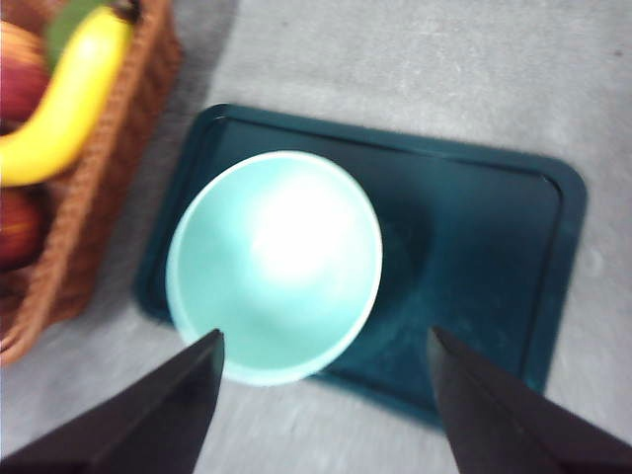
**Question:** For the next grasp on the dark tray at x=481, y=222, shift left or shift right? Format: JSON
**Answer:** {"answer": "right"}

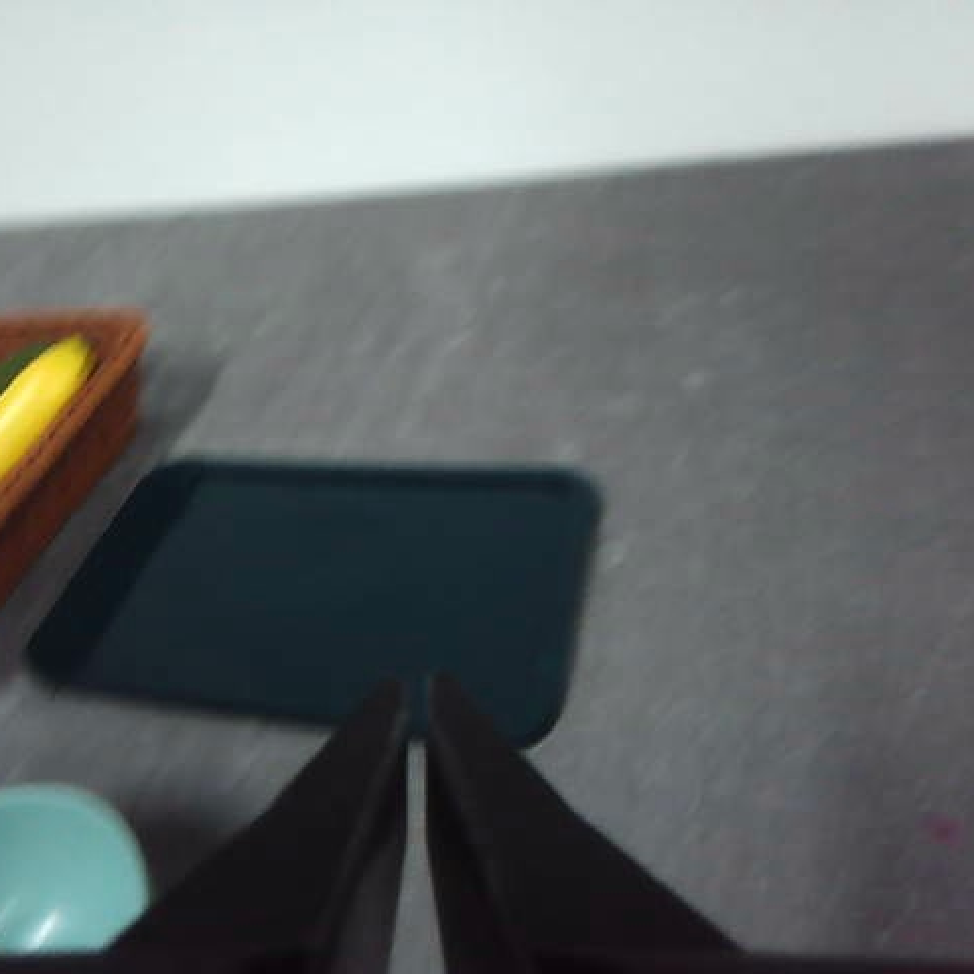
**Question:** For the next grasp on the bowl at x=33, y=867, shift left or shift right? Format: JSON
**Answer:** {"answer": "left"}

